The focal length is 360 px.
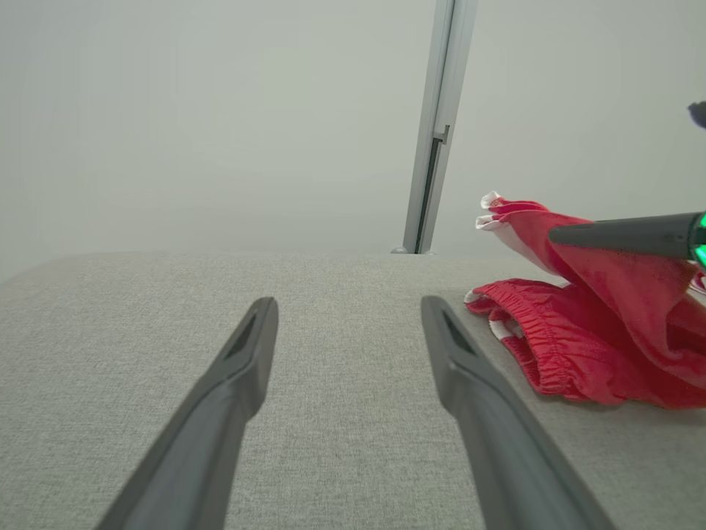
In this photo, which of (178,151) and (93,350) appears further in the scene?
(178,151)

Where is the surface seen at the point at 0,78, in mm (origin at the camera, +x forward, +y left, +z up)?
(630, 629, 334)

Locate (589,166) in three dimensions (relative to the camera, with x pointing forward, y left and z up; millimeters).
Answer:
(748, -495, 206)

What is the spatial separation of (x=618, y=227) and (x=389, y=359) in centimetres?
17.6

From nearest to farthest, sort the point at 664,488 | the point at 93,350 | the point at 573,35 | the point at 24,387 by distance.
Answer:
the point at 664,488
the point at 24,387
the point at 93,350
the point at 573,35

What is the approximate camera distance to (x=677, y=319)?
22.2cm

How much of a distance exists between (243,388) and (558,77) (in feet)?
2.67

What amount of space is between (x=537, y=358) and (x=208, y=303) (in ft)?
0.94

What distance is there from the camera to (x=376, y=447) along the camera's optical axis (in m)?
0.21

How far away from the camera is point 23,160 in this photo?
0.70 meters

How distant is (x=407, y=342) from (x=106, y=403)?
221 mm

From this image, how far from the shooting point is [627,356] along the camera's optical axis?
0.24 m

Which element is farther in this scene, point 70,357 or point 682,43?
point 682,43

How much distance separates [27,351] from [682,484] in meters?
0.47

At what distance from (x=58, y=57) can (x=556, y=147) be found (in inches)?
36.93

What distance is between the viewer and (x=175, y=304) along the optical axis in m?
0.34

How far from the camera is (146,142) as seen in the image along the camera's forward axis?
2.283 feet

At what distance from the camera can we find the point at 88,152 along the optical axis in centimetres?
69.7

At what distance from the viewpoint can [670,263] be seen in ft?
0.66

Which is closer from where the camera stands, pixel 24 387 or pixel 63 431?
pixel 63 431

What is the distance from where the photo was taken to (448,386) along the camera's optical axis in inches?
3.13

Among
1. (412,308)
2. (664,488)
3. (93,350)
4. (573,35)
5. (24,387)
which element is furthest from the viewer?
(573,35)

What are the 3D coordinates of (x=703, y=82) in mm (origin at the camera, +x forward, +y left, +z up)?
(673, -683, 358)
